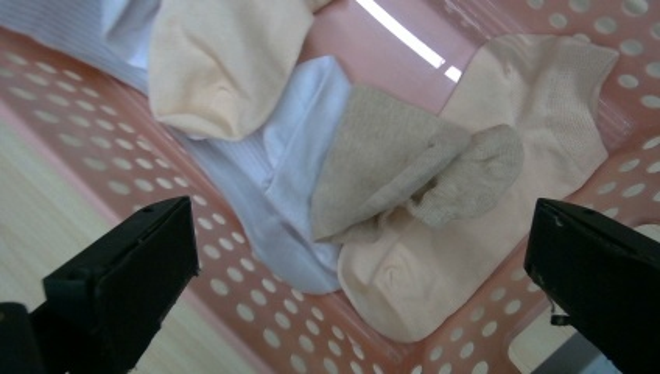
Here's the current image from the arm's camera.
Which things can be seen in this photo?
Several socks, a pink basket with holes, a light wood-look surface and two black gripper fingers are in view.
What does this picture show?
It shows a wrist or gripper camera's view down into a pink perforated basket holding cream, tan and pale bluish-white socks, with black gripper fingers at either side.
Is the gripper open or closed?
The gripper is open, with its two black fingers spread apart.
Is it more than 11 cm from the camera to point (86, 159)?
yes
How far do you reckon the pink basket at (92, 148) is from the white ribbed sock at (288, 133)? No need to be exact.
9 cm
